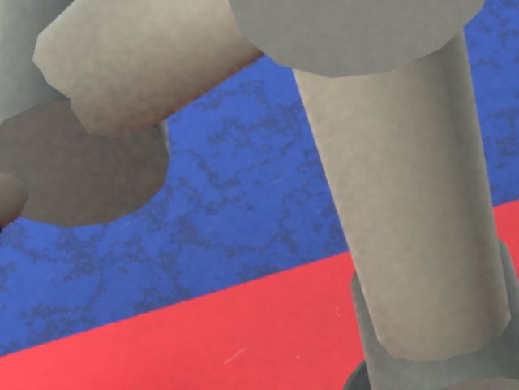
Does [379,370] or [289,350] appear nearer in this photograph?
[379,370]

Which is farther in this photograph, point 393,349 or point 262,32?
point 393,349

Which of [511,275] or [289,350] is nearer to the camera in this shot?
[511,275]

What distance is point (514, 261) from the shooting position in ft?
2.846

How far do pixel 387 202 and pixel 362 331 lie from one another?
0.170 metres

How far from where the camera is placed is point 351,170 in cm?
53.3

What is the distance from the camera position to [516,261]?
0.867 metres

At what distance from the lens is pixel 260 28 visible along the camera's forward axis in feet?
1.430

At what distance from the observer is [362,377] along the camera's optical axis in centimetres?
76.9

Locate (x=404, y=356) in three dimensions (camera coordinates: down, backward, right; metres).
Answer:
(0.083, -0.647, 0.075)

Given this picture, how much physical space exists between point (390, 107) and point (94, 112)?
0.164 metres

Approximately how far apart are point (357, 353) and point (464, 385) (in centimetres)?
19.8

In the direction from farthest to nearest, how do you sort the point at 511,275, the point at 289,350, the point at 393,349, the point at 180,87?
the point at 289,350
the point at 511,275
the point at 393,349
the point at 180,87

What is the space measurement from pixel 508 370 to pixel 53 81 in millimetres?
268

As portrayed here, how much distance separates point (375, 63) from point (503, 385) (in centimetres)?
24.2

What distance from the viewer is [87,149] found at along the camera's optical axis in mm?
622

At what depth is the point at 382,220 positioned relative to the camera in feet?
1.813

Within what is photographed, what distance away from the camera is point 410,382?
0.639 meters

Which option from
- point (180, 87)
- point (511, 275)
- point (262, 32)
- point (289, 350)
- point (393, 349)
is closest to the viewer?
point (262, 32)

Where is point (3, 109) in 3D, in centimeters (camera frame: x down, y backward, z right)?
(-4.1, -60.6, -12.4)

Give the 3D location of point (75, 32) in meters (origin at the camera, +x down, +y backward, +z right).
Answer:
(-0.074, -0.573, -0.084)

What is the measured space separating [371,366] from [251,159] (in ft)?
4.762

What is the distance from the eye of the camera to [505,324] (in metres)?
0.651
